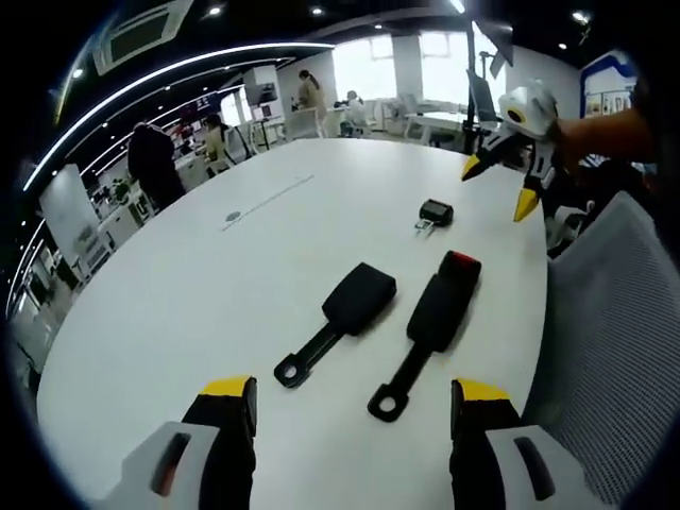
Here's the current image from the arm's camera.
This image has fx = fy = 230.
<question>How far back from the lens is the point at x=425, y=241 (inches)?</question>
<answer>12.7 inches</answer>
<question>Estimate how far from the lens the point at x=370, y=248 is. (Unit: inches)</question>
<answer>12.8 inches</answer>
<question>Under 32 inches from the camera, the point at x=369, y=158?</question>
<answer>yes</answer>
<question>Estimate how far the point at x=502, y=291 lies from the point at x=369, y=158 in the physical scene. (Unit: inches)</question>
<answer>21.2 inches</answer>
